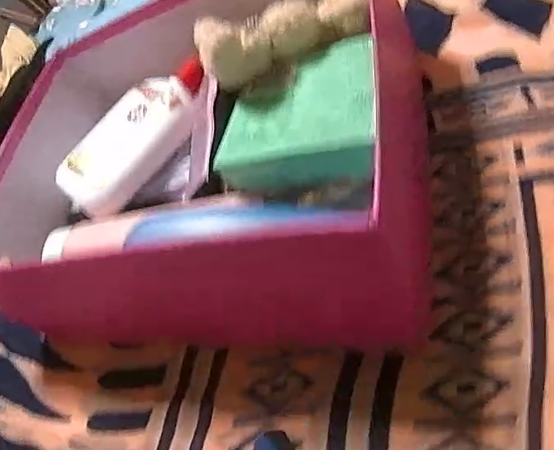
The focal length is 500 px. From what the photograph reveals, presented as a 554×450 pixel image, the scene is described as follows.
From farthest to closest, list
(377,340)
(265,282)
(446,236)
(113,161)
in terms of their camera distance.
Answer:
(113,161) → (446,236) → (377,340) → (265,282)

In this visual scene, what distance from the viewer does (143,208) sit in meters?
0.356

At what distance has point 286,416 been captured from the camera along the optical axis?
0.241 meters

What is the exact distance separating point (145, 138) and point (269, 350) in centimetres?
17.3

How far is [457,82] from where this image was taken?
0.318m

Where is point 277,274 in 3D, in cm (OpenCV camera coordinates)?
(0.0, 1.9, 19.5)

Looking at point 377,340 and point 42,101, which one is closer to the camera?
point 377,340

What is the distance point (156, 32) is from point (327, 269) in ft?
0.926

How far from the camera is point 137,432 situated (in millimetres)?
272

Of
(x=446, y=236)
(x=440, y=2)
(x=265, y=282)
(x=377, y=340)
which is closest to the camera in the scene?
(x=265, y=282)

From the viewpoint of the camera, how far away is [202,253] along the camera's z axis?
0.193 meters

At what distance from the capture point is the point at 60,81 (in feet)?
1.335

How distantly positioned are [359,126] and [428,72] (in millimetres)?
125

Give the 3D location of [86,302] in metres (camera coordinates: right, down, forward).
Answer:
(-0.106, 0.042, 0.263)

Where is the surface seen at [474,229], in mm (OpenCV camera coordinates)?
(107, -1, 256)

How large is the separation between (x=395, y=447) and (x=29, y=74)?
0.908 m

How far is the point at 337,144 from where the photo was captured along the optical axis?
9.89 inches

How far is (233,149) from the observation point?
0.961 ft

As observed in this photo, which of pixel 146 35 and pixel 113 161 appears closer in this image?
pixel 113 161

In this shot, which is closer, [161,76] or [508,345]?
[508,345]

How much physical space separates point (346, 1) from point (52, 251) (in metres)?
0.265

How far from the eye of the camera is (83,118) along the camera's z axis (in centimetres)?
42.8

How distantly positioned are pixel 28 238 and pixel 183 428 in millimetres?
200
